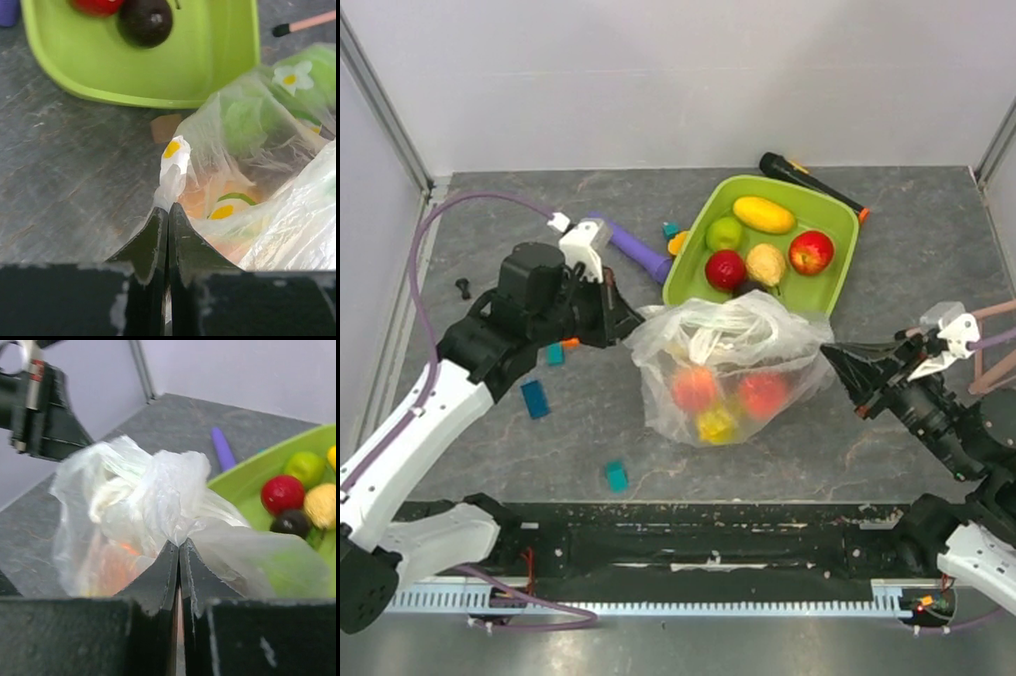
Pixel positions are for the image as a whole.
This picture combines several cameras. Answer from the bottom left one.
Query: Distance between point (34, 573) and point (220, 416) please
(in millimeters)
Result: 593
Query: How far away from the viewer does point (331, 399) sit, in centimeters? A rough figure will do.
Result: 65
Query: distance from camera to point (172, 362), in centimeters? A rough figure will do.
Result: 91
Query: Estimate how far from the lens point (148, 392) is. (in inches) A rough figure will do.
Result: 41
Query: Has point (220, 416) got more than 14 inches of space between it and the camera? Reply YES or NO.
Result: YES
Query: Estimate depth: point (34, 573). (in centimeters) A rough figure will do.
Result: 59
